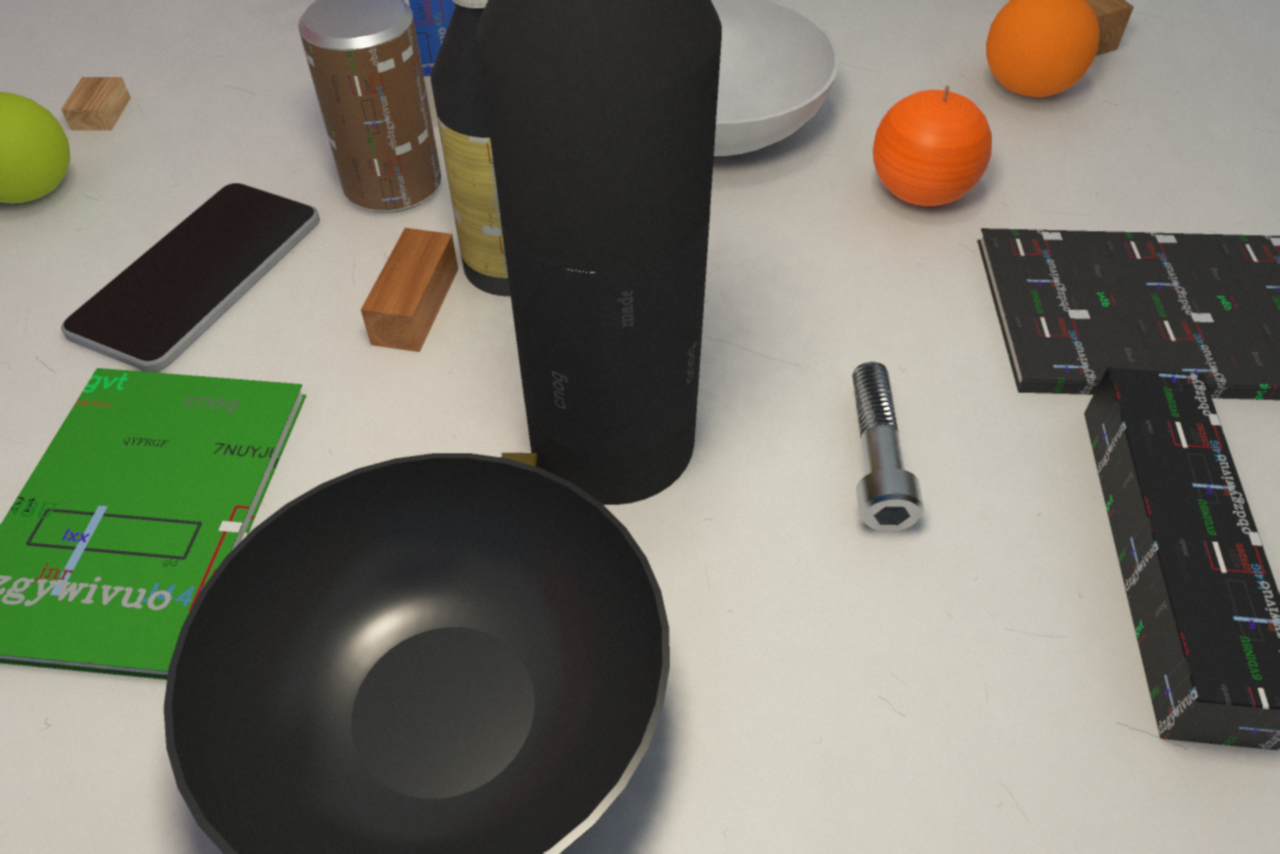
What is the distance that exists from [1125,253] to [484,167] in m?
0.392

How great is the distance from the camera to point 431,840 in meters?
0.398

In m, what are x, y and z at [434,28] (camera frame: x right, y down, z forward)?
(-0.137, -0.265, 0.673)

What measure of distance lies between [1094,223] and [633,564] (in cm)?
42.2

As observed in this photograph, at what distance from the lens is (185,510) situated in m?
0.499

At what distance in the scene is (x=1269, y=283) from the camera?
60.6cm

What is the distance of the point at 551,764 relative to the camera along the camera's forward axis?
41.9 cm

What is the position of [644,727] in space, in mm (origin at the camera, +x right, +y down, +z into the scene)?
(2, 114, 385)

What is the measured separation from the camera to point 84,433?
530 mm

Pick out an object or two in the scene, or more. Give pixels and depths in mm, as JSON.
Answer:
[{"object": "phone", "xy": [190, 277], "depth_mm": 611}, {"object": "bolt", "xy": [882, 457], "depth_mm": 502}]

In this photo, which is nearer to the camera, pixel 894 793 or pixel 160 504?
pixel 894 793

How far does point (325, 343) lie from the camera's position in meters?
0.587

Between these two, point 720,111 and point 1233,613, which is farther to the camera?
point 720,111

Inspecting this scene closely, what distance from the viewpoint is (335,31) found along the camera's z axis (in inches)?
22.67

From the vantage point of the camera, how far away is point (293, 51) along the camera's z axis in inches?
31.23

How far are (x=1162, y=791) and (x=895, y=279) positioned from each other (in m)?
0.321

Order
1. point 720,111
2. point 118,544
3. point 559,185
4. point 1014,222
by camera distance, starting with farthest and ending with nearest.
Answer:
1. point 720,111
2. point 1014,222
3. point 118,544
4. point 559,185

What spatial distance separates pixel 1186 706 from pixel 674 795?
212 millimetres
